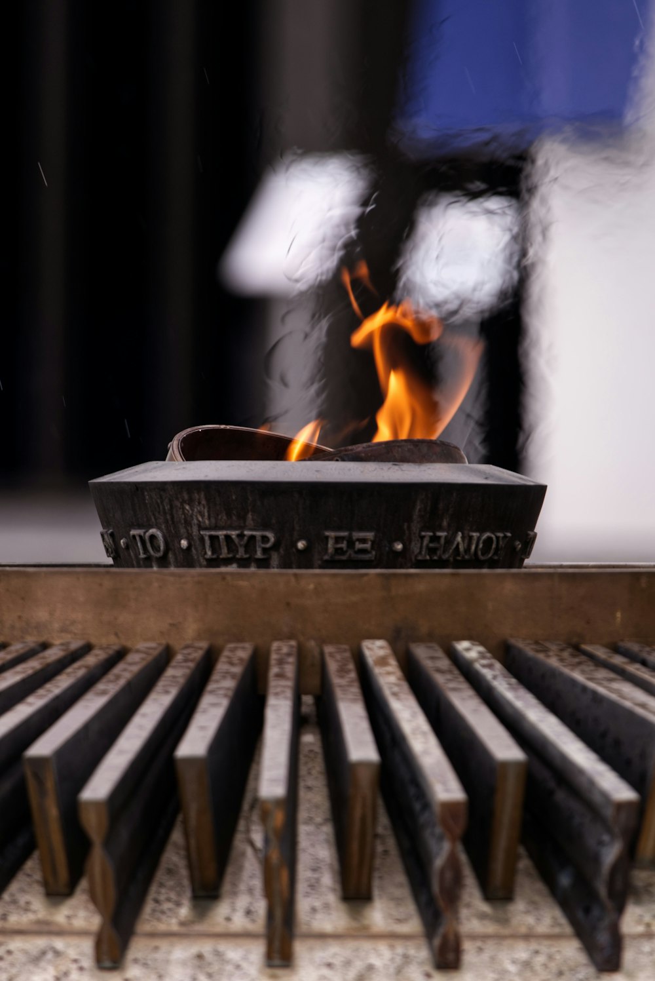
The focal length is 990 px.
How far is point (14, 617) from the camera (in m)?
1.32
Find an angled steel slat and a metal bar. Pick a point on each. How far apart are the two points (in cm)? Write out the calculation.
Angled steel slat: at (565, 808), depth ~ 100.1 cm
Metal bar: at (418, 797), depth ~ 99.4 cm
Difference across the image ~ 15.0 cm
Depth difference = 100.1 - 99.4 = 0.7 cm
Total distance = sqrt(difference across the image**2 + depth difference**2) = sqrt(15.0**2 + 0.7**2) = 15.0 cm
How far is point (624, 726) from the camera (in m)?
1.08
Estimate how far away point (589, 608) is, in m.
1.32
